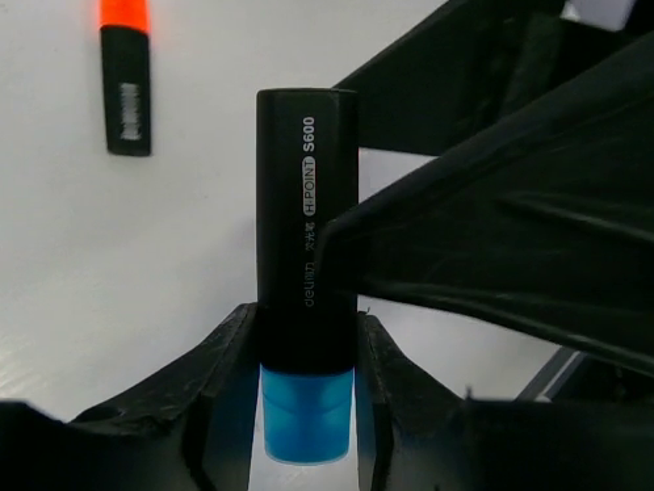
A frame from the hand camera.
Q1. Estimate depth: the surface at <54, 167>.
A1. 0.271m

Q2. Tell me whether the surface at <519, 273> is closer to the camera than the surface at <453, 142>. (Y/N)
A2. Y

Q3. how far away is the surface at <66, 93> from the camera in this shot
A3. 0.284m

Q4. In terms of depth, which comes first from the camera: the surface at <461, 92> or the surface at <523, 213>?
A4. The surface at <523, 213>

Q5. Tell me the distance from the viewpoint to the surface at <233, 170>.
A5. 0.322m

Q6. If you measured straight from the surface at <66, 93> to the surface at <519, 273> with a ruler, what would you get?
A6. 0.274m

